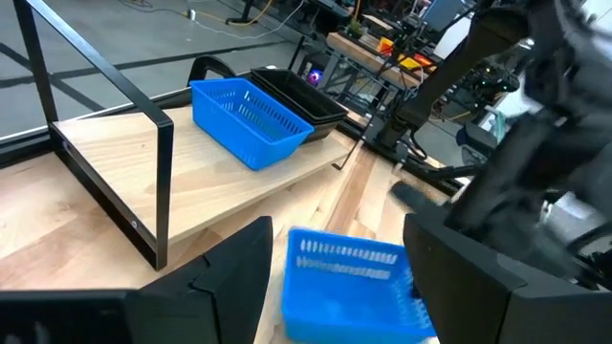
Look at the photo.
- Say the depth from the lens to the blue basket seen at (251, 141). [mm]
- roughly 393 millimetres
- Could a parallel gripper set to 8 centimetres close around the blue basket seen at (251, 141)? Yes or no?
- no
